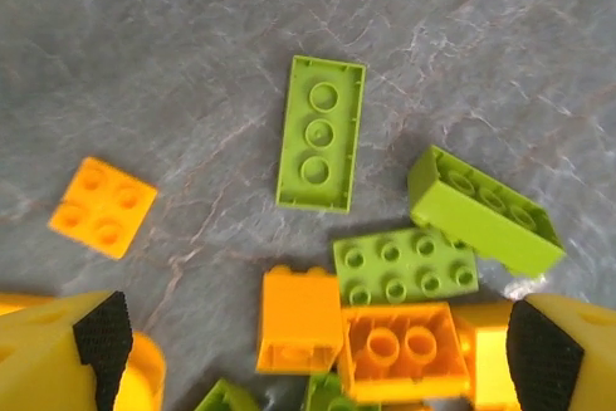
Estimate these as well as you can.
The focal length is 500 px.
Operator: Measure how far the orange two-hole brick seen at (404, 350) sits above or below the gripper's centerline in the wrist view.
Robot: 9.2 centimeters down
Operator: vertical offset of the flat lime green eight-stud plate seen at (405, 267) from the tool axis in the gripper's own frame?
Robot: 7.4 centimeters down
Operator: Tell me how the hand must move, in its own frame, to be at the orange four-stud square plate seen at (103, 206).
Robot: 8.7 centimeters to the left / 4.1 centimeters down / 9.5 centimeters forward
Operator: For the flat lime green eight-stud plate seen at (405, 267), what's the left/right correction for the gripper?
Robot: 3.7 centimeters to the right
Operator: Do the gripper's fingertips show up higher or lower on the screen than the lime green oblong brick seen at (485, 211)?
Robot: lower
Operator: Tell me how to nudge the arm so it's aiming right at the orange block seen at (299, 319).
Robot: 0.8 centimeters to the left / 7.7 centimeters down
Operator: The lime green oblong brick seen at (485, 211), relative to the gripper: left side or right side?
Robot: right
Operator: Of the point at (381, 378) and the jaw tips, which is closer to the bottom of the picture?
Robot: the point at (381, 378)
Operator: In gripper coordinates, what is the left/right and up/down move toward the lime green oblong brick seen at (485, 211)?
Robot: 6.6 centimeters to the right / 4.1 centimeters down
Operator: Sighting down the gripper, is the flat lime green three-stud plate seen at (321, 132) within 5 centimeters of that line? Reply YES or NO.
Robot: YES
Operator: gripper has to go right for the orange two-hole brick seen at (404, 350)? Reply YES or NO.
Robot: YES
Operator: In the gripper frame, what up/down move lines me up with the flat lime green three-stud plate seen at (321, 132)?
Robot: 2.1 centimeters down
